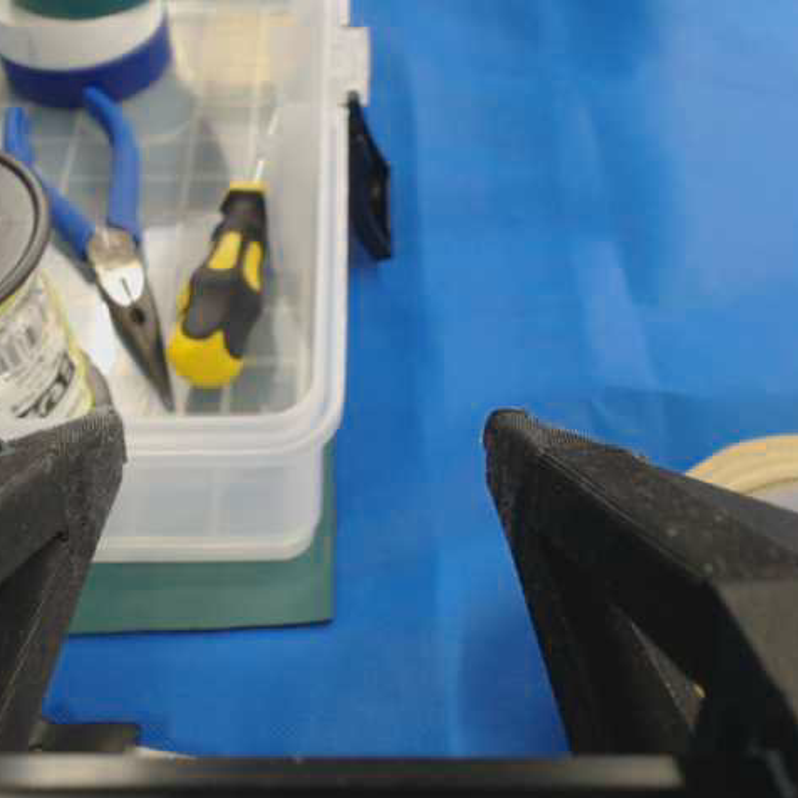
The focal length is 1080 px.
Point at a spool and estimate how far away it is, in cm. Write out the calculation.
Location: (54, 57)
Endpoints: (0, 53), (170, 53)
Size in the image = 170 − 0 = 170 px
True size ≈ 7.3 cm
Depth = focal length × true size ÷ size in the image = 1080 × 7.3 ÷ 170 = 46.4 cm
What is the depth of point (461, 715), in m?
0.300
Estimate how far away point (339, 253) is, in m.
0.308
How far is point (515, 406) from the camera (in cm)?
36.4
